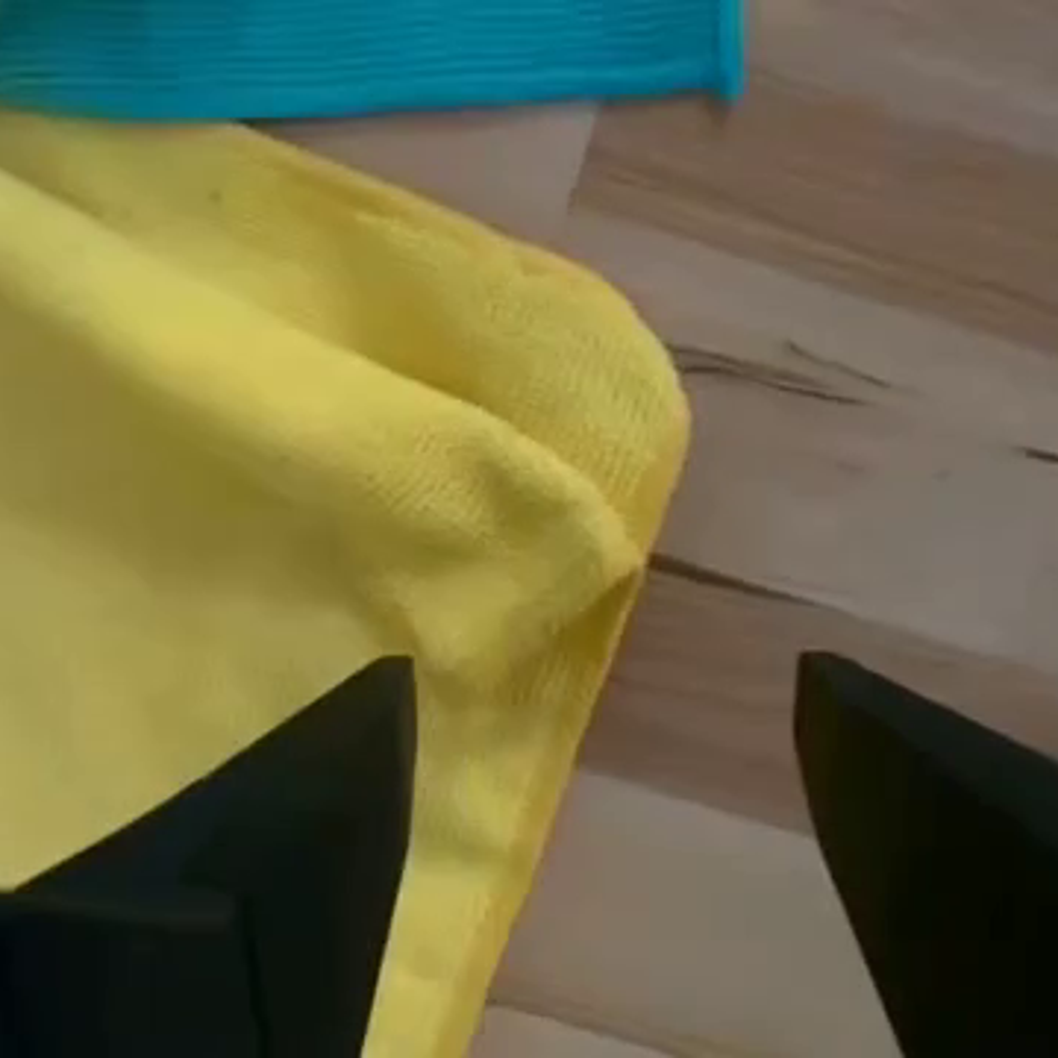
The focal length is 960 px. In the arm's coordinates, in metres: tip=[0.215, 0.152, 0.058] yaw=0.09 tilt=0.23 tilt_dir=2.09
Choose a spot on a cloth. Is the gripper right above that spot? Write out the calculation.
Cloth: pixel (151, 60)
Spot straight below the gripper: (618, 589)
Offset right in the image: about -0.084 m
Offset up in the image: about 0.093 m
Image right, in the arm's axes = (cos(yaw), sin(yaw)) = (cos(0.09), sin(0.09)) = (0.996, 0.090)
Image up, in the arm's axes = (-sin(yaw), cos(yaw)) = (-0.090, 0.996)
Move = offset right * image right + offset up * image up = -0.084 * (0.996, 0.090) + 0.093 * (-0.090, 0.996) = (-0.092, 0.085) m
Target = tip + move = (0.215, 0.152) + (-0.092, 0.085) = (0.123, 0.237) m
Distance to move = sqrt((-0.092)^2 + 0.085^2) = 0.125 m
Lined up (within 0.02 m)? 0.125 >= 0.02, so no
